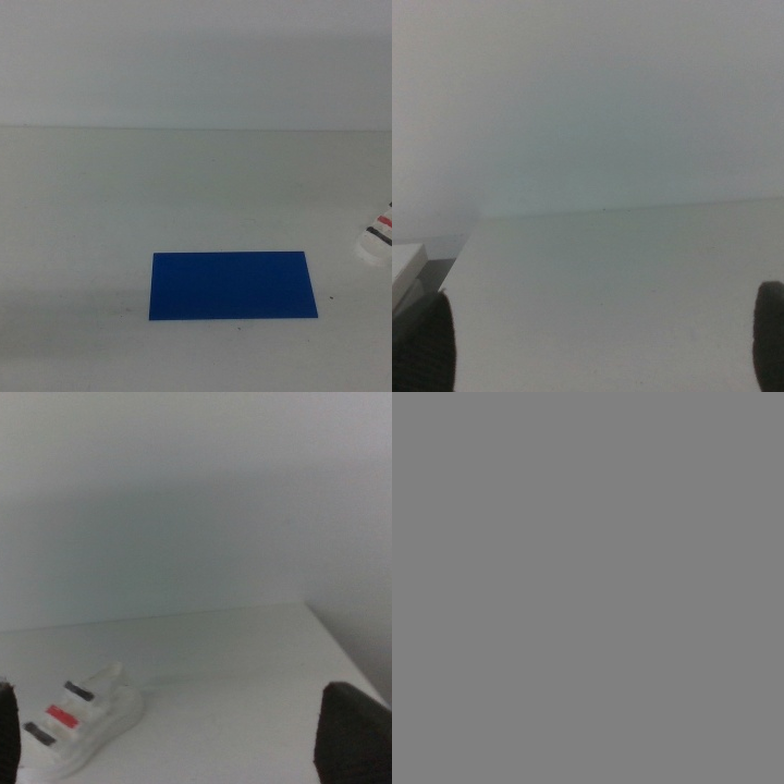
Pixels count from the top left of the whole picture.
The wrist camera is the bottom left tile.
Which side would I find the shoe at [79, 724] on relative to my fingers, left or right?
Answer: left
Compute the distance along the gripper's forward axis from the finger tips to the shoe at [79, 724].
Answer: 24.7 cm
